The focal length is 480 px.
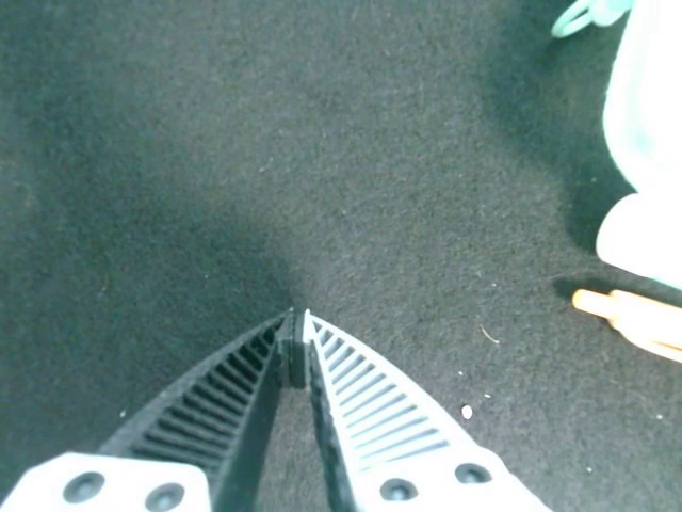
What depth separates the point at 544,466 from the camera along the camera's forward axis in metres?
0.125

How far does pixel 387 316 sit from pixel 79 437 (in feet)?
0.279

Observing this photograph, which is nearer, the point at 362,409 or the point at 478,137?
the point at 362,409

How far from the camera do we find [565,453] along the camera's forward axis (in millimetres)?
125

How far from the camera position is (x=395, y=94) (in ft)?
0.441

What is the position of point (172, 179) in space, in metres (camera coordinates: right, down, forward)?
(-0.041, -0.018, 0.128)

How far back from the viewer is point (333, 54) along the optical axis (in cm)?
13.4

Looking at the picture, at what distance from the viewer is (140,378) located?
12.5 centimetres

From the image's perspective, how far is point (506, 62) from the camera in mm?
136

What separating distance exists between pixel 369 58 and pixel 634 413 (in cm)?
11.8

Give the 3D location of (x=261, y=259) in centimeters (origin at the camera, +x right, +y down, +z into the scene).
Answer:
(-1.8, 0.3, 12.7)

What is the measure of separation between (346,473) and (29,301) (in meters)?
0.098

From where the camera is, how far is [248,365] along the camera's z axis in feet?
0.351

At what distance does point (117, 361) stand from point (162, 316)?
16 mm

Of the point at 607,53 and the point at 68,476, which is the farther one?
the point at 607,53

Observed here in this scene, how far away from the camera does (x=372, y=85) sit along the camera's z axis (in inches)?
5.29

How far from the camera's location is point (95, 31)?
0.129 m

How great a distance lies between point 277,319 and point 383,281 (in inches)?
1.15

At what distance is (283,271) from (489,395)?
6.2 cm

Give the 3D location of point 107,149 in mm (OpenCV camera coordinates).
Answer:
(-58, -26, 128)

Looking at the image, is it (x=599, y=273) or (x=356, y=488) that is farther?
(x=599, y=273)
